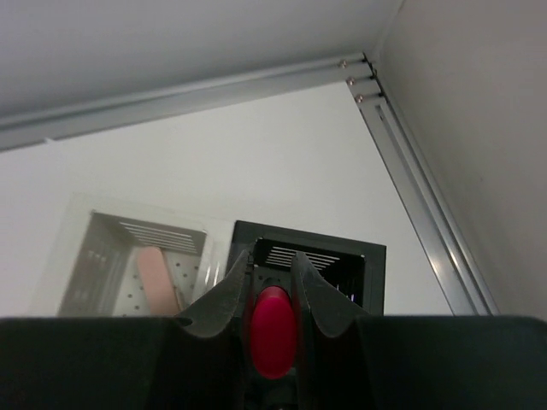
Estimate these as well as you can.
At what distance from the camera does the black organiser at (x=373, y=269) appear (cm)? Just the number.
22.8
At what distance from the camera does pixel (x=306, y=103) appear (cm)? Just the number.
41.7
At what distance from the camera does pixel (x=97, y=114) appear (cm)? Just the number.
39.0
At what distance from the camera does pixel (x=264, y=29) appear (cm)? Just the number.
40.0
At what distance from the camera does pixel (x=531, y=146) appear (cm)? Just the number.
32.0
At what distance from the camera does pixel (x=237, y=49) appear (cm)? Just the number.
41.4
